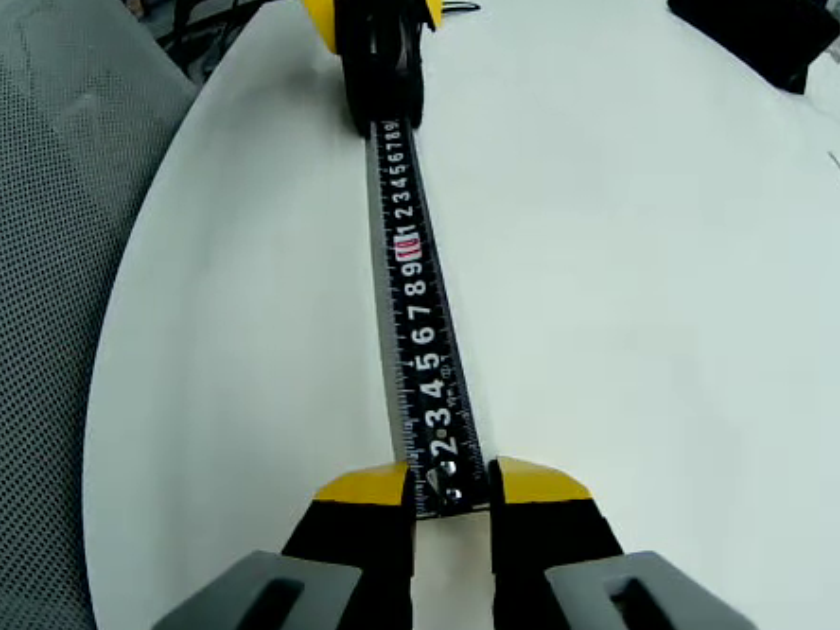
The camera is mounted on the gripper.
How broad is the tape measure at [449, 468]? 2.2 centimetres
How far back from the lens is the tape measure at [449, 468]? 11.0 centimetres
